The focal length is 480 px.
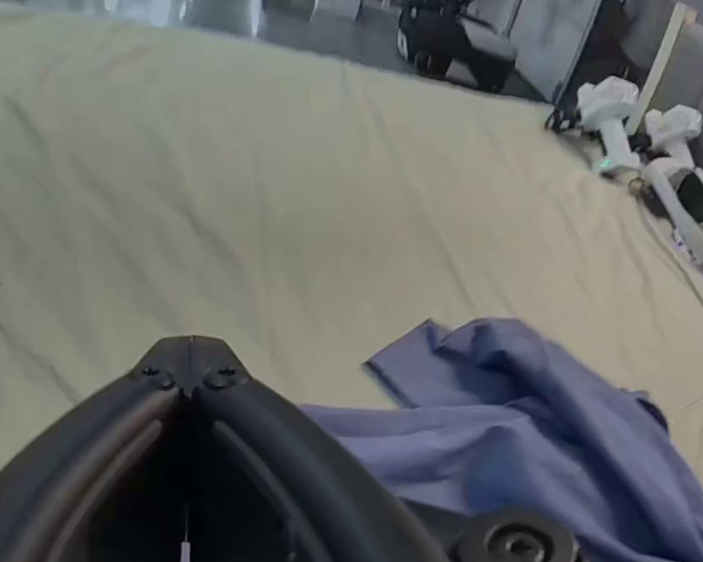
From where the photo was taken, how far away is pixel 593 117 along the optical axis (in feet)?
3.052

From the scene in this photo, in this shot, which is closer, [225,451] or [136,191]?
[225,451]

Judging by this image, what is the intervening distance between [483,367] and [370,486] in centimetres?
36.8

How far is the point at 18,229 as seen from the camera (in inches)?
13.08

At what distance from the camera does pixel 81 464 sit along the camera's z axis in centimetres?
6.6

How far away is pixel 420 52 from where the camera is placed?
96.70 inches

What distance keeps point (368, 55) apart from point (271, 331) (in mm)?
2523

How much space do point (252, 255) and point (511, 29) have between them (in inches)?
137.19

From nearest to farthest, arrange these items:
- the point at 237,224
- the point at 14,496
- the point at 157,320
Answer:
1. the point at 14,496
2. the point at 157,320
3. the point at 237,224

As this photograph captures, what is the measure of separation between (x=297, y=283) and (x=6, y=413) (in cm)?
25.4

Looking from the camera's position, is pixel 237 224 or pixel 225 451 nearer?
pixel 225 451

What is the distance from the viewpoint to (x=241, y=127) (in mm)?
574

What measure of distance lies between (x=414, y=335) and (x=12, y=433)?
317 millimetres

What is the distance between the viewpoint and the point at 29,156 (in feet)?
1.289

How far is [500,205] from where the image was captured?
2.169 ft

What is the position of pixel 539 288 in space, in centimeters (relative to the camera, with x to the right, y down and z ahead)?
(21.7, 1.9, 55.0)

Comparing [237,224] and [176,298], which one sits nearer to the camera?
[176,298]

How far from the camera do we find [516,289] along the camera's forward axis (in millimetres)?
534

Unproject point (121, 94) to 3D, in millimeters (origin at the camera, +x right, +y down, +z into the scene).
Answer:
(-293, -236, 536)

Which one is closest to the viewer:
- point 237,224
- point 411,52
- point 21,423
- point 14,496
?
point 14,496

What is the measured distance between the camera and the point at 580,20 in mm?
2427

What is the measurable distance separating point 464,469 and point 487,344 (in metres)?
0.114

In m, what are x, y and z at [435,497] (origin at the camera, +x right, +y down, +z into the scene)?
(0.063, 0.146, 0.314)
